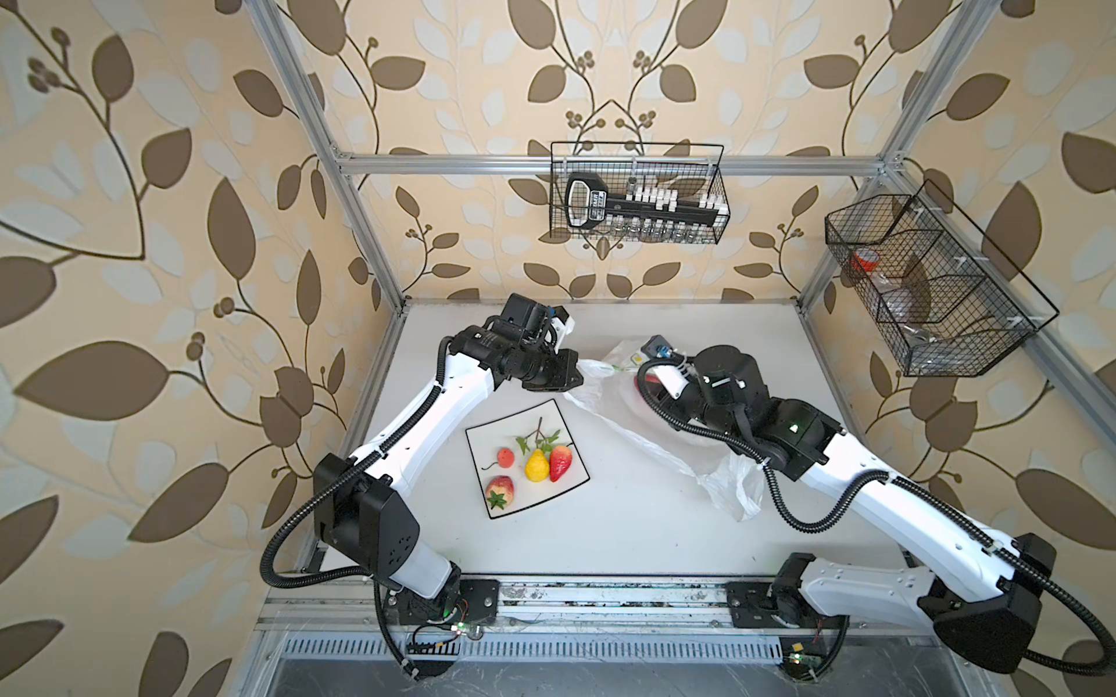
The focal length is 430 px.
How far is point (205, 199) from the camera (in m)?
0.644
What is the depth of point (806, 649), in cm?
71.5
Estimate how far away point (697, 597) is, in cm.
76.3
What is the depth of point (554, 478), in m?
0.873
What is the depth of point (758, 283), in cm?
121.6
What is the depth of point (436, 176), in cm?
97.9
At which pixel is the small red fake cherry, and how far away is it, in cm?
(506, 457), 90.0 cm
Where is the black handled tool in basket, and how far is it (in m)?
(588, 201), 0.857 m
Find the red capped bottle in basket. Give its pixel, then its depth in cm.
(864, 259), 89.2 cm
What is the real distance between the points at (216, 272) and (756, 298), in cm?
123.7
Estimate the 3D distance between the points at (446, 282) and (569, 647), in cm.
92.7
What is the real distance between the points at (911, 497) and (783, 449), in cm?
12.3
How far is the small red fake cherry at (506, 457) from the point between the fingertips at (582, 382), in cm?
25.6
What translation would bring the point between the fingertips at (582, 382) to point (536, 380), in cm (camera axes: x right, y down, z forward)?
-7.5, -1.2, -10.7
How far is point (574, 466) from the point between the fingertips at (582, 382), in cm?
22.2
